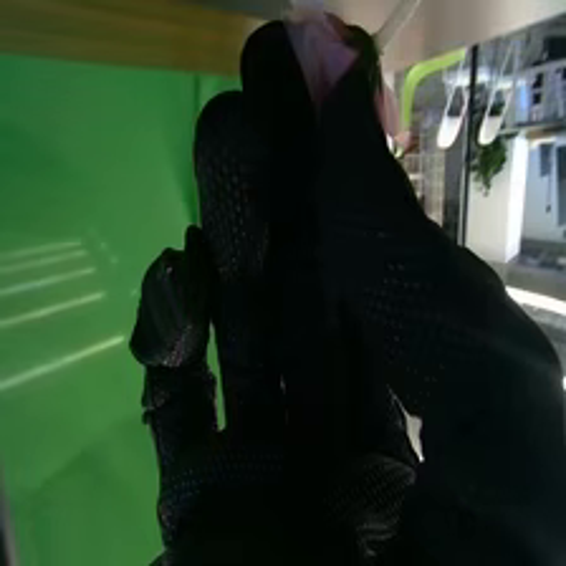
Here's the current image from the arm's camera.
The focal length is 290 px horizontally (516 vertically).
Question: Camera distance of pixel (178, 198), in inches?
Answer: About 45.7 inches.

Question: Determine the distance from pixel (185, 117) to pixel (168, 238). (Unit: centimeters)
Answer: Roughly 28.7 centimeters in a straight line.

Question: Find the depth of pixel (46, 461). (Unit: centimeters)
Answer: 93.5 centimeters or so.

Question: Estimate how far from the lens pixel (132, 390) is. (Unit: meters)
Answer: 1.100 meters, roughly.

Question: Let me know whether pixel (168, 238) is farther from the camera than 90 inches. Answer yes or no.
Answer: no

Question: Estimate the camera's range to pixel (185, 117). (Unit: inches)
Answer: Estimated at 45.6 inches.

